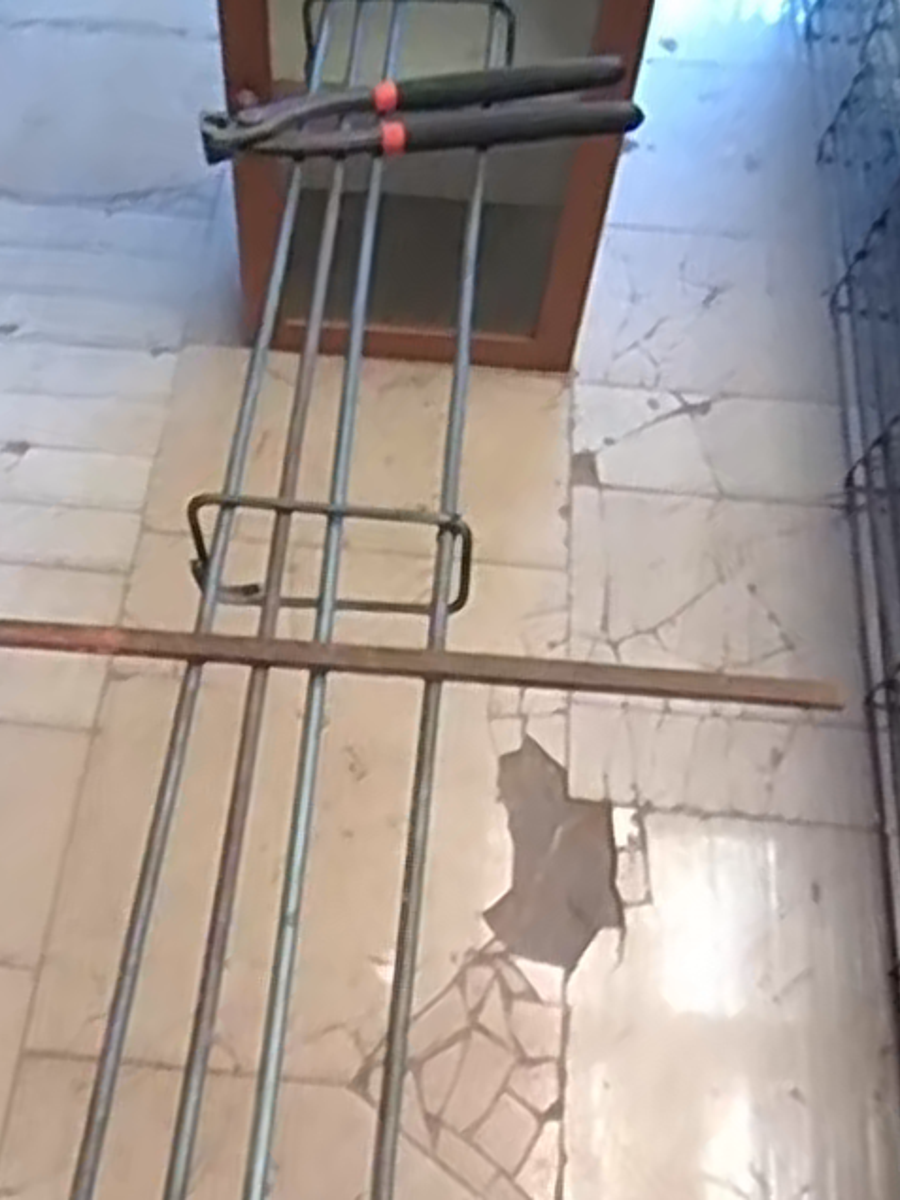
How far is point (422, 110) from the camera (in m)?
0.626
